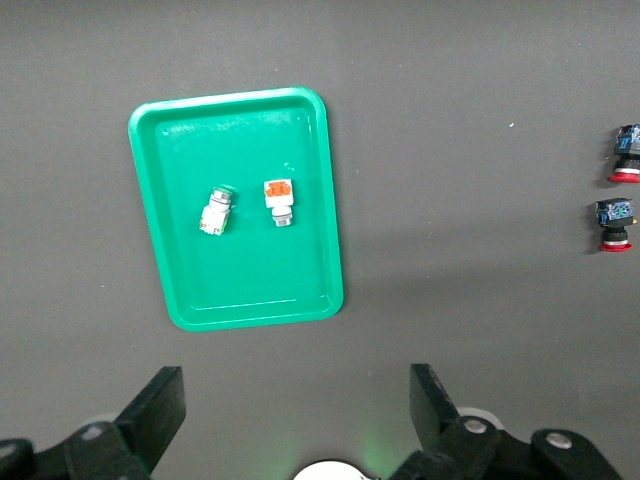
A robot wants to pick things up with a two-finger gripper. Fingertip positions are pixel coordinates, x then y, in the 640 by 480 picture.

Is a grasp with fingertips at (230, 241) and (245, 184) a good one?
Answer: No

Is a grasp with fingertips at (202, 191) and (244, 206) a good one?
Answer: Yes

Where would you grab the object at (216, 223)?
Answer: [[201, 203], [237, 214]]

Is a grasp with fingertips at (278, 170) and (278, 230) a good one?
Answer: Yes

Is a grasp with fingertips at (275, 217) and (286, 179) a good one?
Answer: No

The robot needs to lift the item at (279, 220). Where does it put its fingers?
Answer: [[261, 201], [300, 200]]

